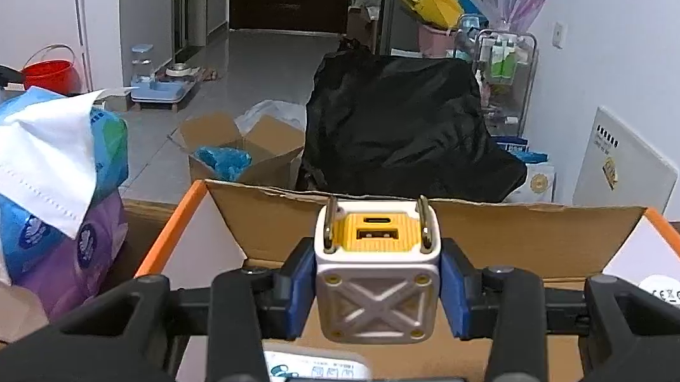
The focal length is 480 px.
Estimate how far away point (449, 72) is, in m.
1.365
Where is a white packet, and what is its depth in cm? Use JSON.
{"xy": [317, 366], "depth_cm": 20.4}
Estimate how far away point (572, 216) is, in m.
0.317
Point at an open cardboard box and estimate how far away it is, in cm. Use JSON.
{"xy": [508, 217], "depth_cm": 31.5}
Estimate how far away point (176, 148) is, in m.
2.073
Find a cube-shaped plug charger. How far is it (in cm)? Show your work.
Location: (378, 283)
Edges: (316, 271), (439, 271)
Size in pixels = 439 - 316 = 123 px
Actual size: about 3.5 cm
Distance = focal length * actual size / size in pixels = 480 * 3.5 / 123 = 13.7 cm
